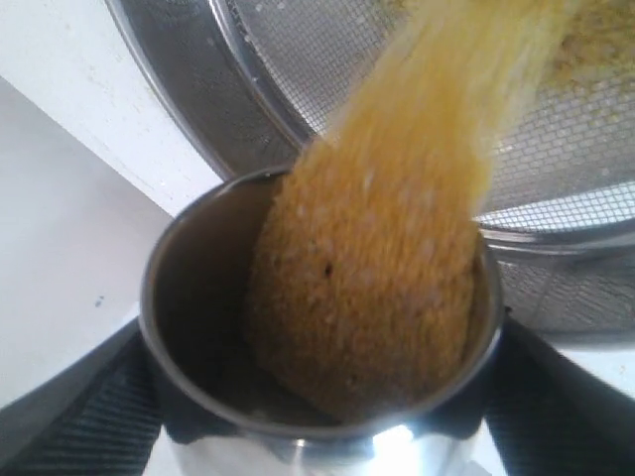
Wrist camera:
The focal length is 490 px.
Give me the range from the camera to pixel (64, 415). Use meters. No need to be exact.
Its depth is about 0.07m.
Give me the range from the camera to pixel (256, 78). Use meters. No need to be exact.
Its depth is about 0.22m.
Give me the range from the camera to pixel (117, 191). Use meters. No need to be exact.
Its depth is about 0.53m.
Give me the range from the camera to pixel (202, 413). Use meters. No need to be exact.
Its depth is about 0.07m.
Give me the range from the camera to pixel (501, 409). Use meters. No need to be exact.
Its depth is about 0.10m.
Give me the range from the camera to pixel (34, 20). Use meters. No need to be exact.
Its depth is about 0.37m.
